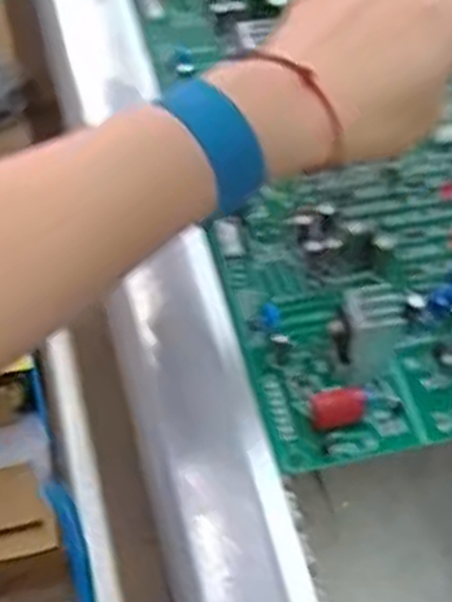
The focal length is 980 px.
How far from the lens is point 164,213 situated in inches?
13.89

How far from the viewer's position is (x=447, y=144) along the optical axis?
1.678 feet

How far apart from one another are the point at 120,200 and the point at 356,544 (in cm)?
22.8

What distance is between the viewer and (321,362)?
1.398 feet

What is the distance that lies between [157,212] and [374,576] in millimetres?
224

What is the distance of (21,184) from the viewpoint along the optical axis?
0.337 metres

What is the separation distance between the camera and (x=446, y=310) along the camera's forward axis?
1.434 ft

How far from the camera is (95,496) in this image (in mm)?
633

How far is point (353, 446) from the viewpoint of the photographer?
397 mm

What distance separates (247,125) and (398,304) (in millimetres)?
118

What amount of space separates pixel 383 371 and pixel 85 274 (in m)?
0.145

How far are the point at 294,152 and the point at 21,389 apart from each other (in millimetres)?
341

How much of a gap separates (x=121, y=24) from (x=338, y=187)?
169mm

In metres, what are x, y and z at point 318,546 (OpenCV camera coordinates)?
(0.046, 0.122, 0.475)

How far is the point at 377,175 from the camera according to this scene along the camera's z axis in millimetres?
497

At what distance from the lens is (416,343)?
0.429 metres

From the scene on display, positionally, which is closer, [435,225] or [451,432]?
[451,432]

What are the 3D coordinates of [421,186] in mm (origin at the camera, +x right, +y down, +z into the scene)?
(98, -57, 492)

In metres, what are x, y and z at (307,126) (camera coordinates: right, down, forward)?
(0.030, -0.064, 0.370)
